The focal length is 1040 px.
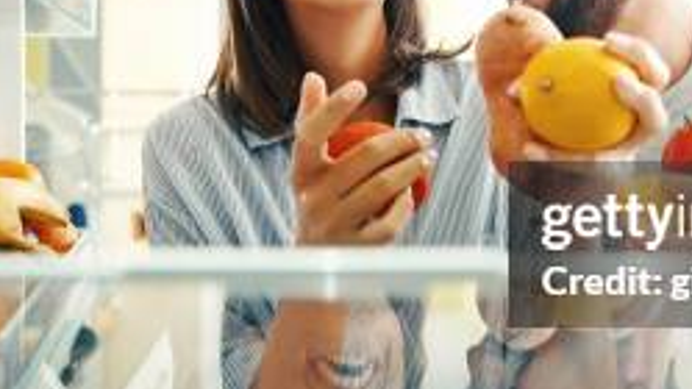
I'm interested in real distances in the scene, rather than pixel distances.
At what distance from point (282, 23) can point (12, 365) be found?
35cm

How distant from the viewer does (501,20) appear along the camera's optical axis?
88 centimetres

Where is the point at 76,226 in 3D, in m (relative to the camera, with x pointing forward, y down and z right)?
(0.89, 0.03, -0.23)

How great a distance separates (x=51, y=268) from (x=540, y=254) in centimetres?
40

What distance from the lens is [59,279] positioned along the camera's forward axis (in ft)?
2.88

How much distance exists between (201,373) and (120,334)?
76 mm

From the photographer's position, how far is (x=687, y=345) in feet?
2.87

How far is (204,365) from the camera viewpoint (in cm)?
86

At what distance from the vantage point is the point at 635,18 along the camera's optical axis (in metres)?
0.89

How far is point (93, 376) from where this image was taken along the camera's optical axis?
0.84m

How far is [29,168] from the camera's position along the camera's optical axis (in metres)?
0.89

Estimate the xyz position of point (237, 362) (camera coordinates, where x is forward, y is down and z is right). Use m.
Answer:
(0.87, 0.13, -0.09)

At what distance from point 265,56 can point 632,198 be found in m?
0.33

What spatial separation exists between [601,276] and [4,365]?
49 cm

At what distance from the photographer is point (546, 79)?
2.91 ft

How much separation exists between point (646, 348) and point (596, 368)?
0.15ft

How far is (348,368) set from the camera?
0.86 metres

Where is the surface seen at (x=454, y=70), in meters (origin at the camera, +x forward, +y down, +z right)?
(0.87, -0.10, 0.09)
